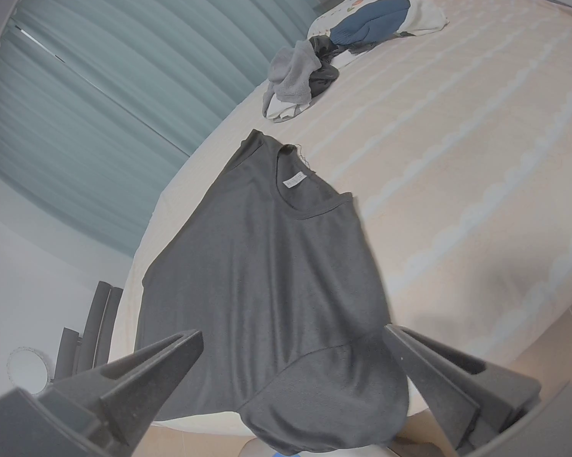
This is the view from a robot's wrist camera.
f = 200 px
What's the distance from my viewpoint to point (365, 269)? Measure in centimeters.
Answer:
15.8
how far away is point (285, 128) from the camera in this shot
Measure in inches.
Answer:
16.4
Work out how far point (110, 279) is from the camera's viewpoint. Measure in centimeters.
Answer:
181.3
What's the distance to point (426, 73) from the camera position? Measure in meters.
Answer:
0.217
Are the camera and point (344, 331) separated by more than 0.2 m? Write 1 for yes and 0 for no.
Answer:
0
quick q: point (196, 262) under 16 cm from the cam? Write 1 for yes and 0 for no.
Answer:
0
